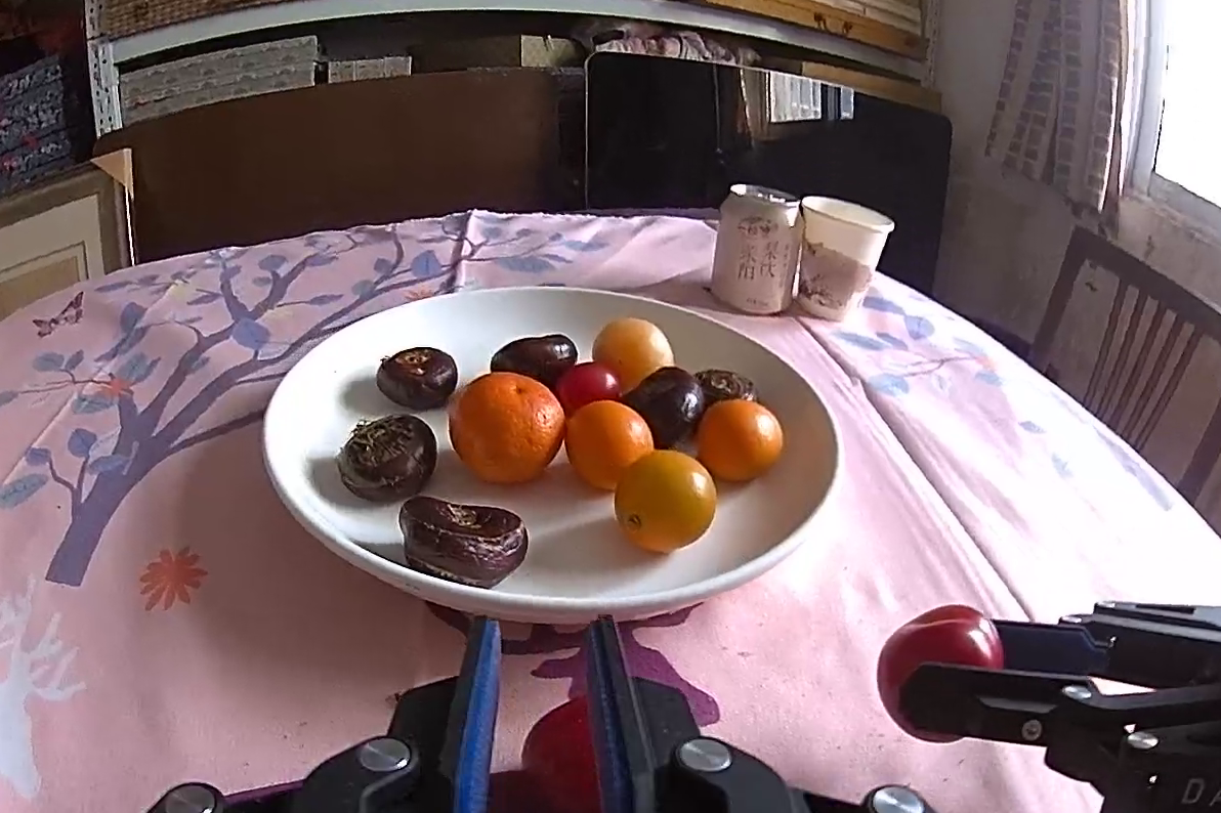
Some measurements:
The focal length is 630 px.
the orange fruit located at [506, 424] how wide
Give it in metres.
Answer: 0.046m
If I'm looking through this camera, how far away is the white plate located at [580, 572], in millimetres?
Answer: 226mm
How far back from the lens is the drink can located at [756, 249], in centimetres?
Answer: 41.3cm
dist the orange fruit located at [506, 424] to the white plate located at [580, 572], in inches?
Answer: 2.5in
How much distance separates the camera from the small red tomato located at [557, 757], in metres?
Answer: 0.148m
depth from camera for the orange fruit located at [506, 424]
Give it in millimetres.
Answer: 242mm
